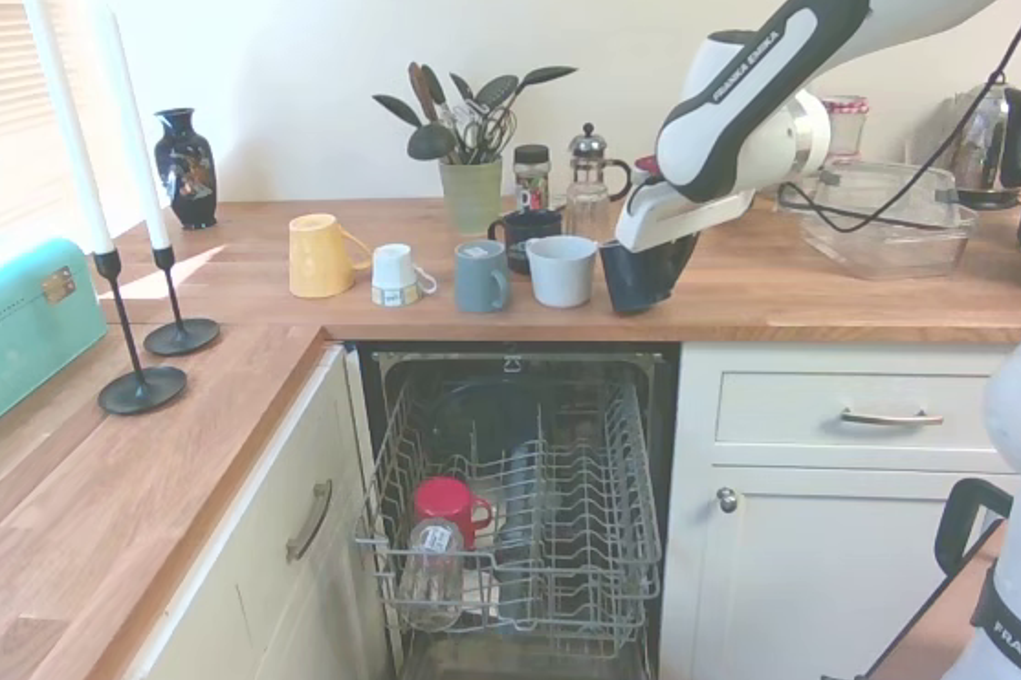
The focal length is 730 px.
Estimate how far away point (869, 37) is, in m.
0.568
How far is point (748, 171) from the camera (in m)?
0.704
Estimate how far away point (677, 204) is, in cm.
86.9
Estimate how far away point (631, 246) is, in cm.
87.6
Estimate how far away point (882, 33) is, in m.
0.566
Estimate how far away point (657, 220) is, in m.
0.873
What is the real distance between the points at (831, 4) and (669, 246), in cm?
40.0
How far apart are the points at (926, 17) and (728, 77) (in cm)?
15.1
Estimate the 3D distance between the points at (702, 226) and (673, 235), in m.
0.050
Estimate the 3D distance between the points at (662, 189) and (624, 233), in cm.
6.8
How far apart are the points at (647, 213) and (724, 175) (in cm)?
16.3
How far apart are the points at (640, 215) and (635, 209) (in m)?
0.010
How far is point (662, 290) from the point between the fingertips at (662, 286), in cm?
1.7
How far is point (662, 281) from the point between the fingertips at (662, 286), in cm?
2.8
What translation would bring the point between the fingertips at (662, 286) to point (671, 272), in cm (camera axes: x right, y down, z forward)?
0.3, -2.0, -3.2
